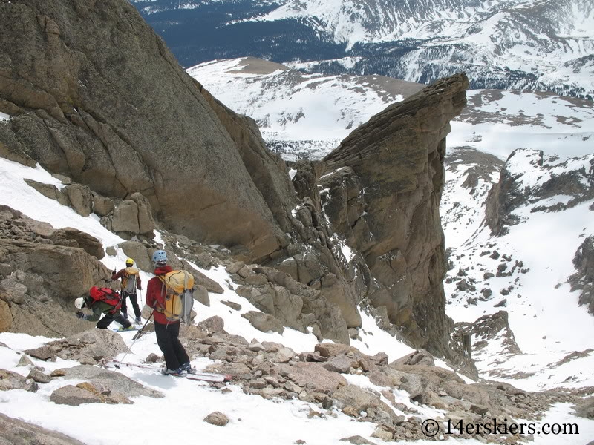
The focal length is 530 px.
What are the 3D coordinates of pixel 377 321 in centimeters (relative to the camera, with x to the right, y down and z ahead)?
(489, 602, 3238)

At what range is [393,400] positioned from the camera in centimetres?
1113

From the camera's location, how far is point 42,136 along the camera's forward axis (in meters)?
16.1

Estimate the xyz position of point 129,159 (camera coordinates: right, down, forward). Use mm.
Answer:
(-5834, -2186, 18578)

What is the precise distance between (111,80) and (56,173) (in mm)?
4629

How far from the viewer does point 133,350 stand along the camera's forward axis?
36.2 ft

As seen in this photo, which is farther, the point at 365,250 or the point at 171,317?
the point at 365,250

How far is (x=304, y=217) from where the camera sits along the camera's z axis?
28.6m

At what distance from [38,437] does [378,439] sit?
5125mm

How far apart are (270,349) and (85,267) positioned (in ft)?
15.7

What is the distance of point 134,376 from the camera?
361 inches

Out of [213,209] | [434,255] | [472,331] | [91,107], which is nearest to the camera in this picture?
[91,107]

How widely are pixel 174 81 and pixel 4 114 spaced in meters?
7.01

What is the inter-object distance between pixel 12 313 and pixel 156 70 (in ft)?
41.9

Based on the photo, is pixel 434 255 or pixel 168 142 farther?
pixel 434 255

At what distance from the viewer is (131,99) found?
63.0ft

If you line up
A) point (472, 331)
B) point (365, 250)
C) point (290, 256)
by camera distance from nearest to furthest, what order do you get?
point (290, 256), point (365, 250), point (472, 331)

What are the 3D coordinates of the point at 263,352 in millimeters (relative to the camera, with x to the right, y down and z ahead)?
(-813, 3135, 12828)

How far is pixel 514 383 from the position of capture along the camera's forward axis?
43656mm

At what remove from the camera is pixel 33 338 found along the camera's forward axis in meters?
9.86

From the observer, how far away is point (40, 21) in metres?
16.9

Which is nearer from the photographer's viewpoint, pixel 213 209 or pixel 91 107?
pixel 91 107

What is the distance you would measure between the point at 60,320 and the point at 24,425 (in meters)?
5.47
